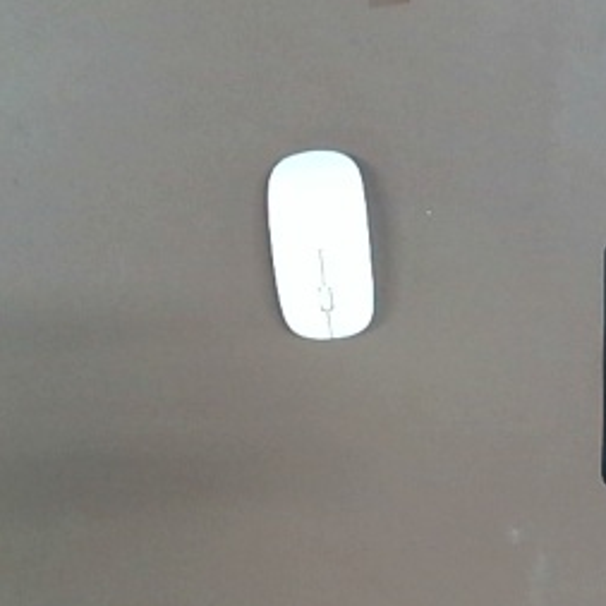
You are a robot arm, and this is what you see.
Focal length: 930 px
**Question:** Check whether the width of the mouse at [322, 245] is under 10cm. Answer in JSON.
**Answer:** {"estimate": true}

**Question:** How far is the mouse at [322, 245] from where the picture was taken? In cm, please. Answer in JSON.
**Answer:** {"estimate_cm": 54.9}

